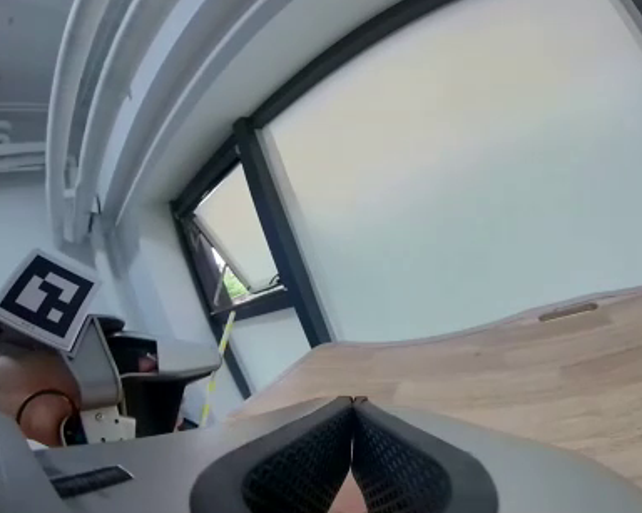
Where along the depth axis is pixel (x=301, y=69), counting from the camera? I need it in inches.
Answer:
Approx. 35.4 inches
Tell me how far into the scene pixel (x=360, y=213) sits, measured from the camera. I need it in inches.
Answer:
Approx. 36.8 inches
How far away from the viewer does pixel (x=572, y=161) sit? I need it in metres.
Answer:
Approx. 0.493 metres
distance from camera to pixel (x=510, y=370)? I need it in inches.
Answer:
Approx. 11.0 inches
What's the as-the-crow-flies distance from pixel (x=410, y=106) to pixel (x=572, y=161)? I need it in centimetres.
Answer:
Approx. 54.0 centimetres
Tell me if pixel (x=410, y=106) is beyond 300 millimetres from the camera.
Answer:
Yes
